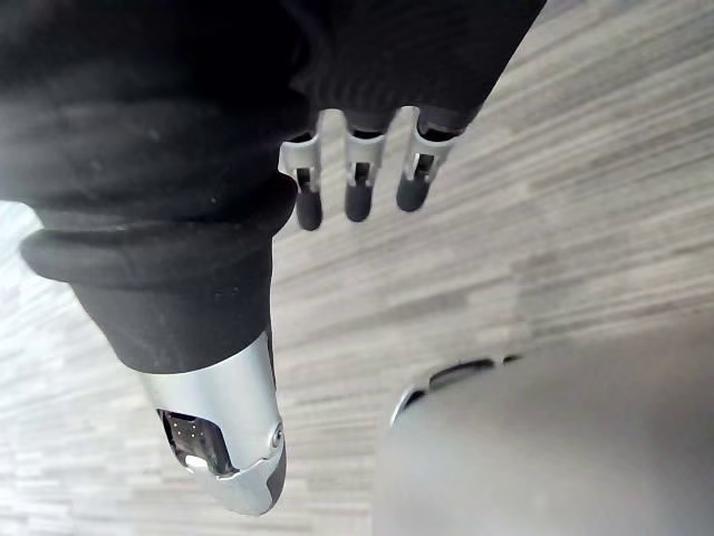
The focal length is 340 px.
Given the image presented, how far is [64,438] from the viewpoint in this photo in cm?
107.4

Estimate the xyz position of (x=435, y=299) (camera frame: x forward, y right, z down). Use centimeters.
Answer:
(57.7, 15.3, 3.1)

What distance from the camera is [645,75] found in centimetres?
48.7

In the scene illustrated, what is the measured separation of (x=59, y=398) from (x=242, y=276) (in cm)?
146.4

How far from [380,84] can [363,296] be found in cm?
58.0

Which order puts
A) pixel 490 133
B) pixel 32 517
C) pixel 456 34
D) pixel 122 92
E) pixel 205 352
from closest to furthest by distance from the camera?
1. pixel 122 92
2. pixel 456 34
3. pixel 205 352
4. pixel 490 133
5. pixel 32 517

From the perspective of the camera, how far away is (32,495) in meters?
1.119

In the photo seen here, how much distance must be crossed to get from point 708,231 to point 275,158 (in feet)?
1.987

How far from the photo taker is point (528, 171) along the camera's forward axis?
535 millimetres

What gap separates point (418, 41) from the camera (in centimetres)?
6.3

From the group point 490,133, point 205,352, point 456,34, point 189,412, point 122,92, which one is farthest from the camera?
point 490,133

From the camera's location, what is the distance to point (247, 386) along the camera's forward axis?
0.419 ft

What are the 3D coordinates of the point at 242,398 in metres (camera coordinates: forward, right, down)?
(0.130, -0.040, 0.045)

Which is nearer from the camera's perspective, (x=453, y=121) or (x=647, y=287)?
(x=453, y=121)

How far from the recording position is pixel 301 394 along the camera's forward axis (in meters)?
0.682

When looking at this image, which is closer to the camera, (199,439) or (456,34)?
(456,34)

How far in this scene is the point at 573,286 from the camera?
484 millimetres

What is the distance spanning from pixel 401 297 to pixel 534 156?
0.310 meters

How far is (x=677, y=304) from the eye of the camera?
0.431 m

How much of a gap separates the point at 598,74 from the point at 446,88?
2.072ft

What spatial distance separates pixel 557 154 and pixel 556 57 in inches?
6.62

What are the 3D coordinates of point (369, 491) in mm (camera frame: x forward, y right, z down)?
(584, 41, 362)
